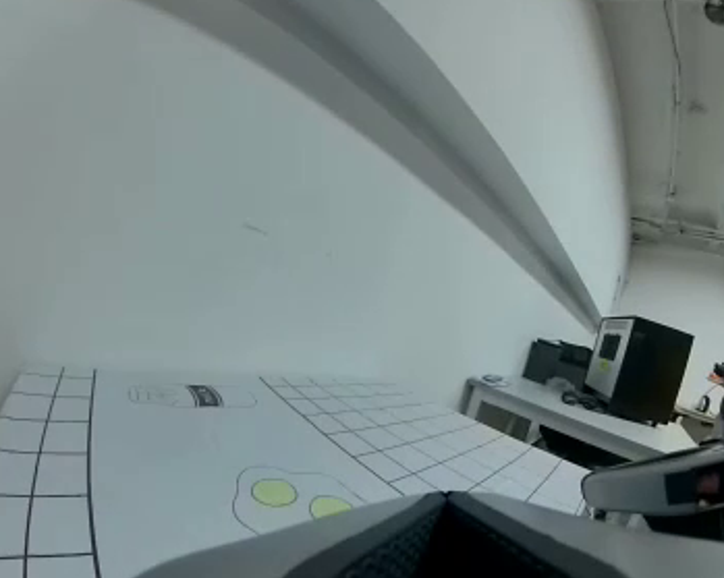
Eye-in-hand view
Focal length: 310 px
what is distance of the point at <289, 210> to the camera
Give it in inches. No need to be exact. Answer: 24 in
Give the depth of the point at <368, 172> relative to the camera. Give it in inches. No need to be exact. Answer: 27 in
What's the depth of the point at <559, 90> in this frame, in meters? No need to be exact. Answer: 0.96 m
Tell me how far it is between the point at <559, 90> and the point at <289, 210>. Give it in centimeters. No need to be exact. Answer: 110 cm
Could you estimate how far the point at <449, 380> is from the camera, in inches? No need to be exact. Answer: 42 in
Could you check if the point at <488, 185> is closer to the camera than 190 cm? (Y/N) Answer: Y
